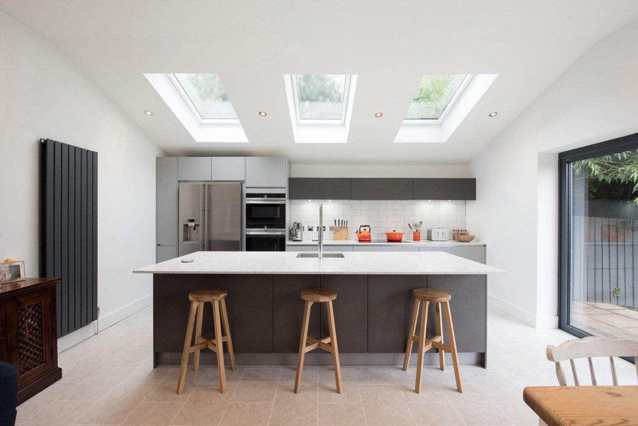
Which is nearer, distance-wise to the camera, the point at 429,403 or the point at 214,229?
the point at 429,403

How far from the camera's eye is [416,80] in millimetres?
3334

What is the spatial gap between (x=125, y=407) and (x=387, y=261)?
2.20 meters

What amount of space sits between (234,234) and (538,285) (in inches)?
159

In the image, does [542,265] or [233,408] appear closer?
[233,408]

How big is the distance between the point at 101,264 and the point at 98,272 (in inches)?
3.7

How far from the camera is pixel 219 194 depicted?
4.77 meters

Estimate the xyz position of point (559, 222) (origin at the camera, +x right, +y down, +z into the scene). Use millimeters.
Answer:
(2797, 108, 3609)

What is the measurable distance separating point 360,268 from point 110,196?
315 cm

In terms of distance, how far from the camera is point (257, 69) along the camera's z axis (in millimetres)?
3205

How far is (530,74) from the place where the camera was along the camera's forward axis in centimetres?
324

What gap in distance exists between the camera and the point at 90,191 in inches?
129

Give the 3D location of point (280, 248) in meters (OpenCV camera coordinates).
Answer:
(-0.59, 0.55, 4.77)

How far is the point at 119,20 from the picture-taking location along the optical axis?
8.32 ft

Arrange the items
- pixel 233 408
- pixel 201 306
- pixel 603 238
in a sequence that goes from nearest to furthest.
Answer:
pixel 233 408, pixel 201 306, pixel 603 238

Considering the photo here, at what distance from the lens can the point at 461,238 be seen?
4.96 metres

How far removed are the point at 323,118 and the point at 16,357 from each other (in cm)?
409

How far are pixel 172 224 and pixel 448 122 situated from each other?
4388 mm

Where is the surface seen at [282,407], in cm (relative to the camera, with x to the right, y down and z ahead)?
(-25, 132, 210)

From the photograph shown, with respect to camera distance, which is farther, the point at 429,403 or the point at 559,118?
the point at 559,118

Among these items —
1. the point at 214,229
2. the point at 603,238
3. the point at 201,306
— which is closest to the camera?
the point at 201,306

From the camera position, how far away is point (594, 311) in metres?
3.21

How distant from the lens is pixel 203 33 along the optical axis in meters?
2.68
